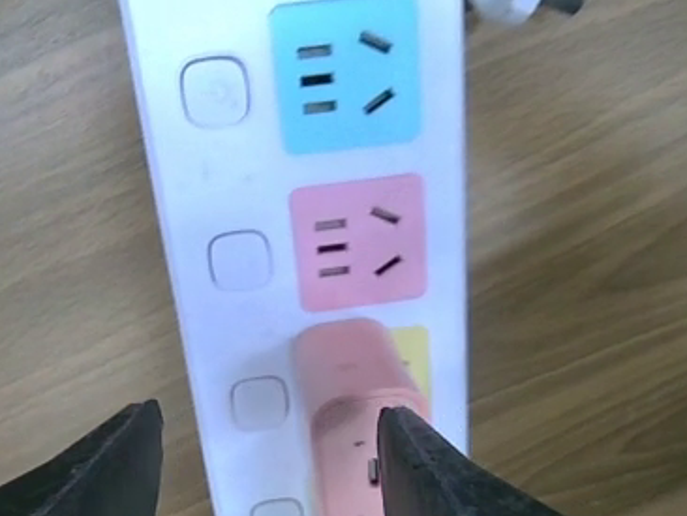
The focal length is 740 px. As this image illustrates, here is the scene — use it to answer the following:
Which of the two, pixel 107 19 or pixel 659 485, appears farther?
pixel 659 485

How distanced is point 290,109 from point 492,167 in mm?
74

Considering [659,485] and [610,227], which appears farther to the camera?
[659,485]

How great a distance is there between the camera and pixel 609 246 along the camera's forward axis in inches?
9.36

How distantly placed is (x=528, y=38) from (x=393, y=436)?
0.135 metres

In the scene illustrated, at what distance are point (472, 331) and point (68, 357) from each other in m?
0.128

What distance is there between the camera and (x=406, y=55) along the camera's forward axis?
0.178m

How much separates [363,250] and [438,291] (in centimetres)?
2.4

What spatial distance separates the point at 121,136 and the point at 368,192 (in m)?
0.071

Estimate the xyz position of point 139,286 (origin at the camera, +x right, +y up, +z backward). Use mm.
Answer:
(-61, -8, -216)

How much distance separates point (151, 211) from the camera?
0.210 m

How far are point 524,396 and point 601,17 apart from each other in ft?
0.391

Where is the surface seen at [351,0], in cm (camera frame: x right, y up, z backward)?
(0.2, 5.7, -17.2)

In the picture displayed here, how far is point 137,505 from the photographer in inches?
4.66

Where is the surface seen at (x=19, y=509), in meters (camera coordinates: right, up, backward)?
(-0.040, -0.031, -0.085)

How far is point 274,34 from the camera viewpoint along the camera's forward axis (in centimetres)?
17.1

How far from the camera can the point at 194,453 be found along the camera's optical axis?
237 mm

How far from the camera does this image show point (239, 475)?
8.17 inches

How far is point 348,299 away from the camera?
194 millimetres

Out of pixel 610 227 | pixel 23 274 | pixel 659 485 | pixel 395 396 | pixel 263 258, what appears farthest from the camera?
pixel 659 485

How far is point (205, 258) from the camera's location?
185mm

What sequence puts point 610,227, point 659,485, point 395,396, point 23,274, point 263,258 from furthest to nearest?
point 659,485 > point 610,227 > point 23,274 > point 263,258 > point 395,396
